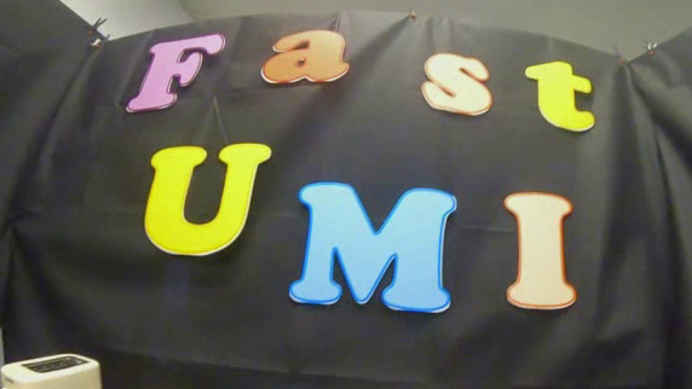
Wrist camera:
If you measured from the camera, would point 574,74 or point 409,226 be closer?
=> Point 409,226
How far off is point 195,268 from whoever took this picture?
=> Approx. 794 millimeters
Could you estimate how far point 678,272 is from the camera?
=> Approx. 625 millimeters
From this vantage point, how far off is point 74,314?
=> Approx. 785 millimeters
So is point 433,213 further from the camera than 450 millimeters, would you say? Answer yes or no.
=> Yes
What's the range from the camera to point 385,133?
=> Approx. 863 millimeters
